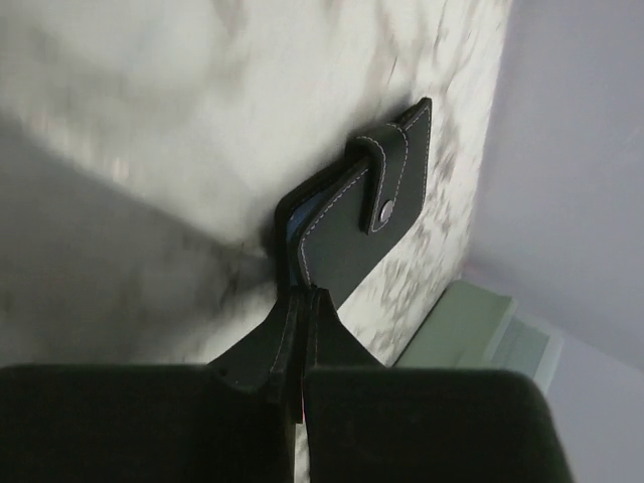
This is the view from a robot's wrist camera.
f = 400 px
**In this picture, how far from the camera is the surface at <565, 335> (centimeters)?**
88.3 cm

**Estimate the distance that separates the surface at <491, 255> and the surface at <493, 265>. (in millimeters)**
52 mm

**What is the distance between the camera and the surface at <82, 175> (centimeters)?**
7.2 cm

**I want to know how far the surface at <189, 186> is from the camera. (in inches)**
3.8 in

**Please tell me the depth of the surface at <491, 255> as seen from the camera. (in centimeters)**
70.4 cm

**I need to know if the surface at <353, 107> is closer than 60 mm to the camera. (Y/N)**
N

